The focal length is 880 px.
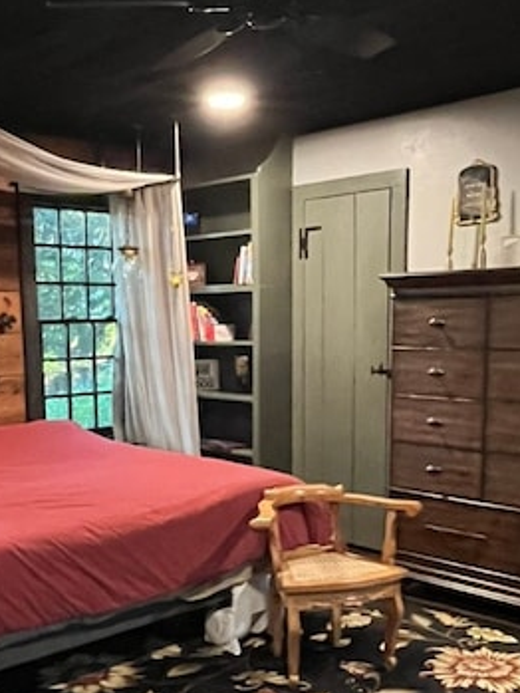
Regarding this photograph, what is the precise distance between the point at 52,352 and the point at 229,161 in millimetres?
1606

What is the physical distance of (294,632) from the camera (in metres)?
3.21

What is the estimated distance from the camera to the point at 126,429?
4869mm

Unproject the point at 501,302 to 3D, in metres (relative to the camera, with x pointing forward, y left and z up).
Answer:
(3.97, -1.05, 0.17)

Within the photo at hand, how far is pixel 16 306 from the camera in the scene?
4.92 meters

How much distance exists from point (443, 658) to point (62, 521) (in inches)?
64.2

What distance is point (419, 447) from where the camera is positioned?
4299mm

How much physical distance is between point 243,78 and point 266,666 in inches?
100

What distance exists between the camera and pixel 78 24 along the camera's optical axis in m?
3.30

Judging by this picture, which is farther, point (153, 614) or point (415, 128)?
point (415, 128)

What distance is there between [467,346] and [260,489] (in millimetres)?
1174

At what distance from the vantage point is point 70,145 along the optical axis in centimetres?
519

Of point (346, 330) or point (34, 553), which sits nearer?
point (34, 553)

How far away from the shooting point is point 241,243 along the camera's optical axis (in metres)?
5.71

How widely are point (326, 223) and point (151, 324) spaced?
4.32ft

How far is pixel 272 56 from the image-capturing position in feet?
12.1

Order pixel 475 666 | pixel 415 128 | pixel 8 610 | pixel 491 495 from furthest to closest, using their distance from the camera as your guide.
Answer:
pixel 415 128 → pixel 491 495 → pixel 475 666 → pixel 8 610

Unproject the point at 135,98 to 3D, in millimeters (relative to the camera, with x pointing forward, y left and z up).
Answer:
(4323, 598, 1159)

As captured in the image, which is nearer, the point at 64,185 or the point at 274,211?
the point at 64,185

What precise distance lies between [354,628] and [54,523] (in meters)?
1.50

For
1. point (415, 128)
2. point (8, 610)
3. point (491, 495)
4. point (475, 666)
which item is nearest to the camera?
point (8, 610)

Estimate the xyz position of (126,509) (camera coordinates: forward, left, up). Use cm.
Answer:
(337, 53, -65)

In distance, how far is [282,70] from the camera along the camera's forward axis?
394 cm
